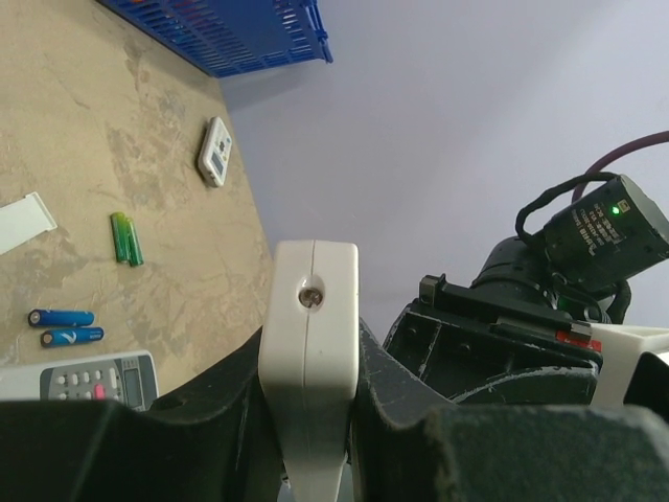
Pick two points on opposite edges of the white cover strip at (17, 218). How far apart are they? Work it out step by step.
True span: about 2.5 cm
Edge pixels: (10, 203), (28, 240)
Span in pixels = sqrt((28 - 10)^2 + (240 - 203)^2) = 41 px
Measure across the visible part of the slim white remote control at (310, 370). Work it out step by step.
True span: about 2.0 cm
Edge pixels: (258, 368), (358, 373)
Span in pixels = sqrt((358 - 258)^2 + (373 - 368)^2) = 100 px
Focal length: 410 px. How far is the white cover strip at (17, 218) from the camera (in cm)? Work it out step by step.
Distance = focal length * true span / span in pixels = 410 * 2.5 / 41 = 25.0 cm
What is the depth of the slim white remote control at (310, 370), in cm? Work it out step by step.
Distance = focal length * true span / span in pixels = 410 * 2.0 / 100 = 8.2 cm
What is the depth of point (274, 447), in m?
0.102
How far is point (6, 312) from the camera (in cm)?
23.4
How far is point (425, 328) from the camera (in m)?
0.225
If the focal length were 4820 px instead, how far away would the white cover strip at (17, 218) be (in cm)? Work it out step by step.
Distance = focal length * true span / span in pixels = 4820 * 2.5 / 41 = 293.9 cm
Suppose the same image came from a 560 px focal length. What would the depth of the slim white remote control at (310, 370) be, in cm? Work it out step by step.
Distance = focal length * true span / span in pixels = 560 * 2.0 / 100 = 11.2 cm
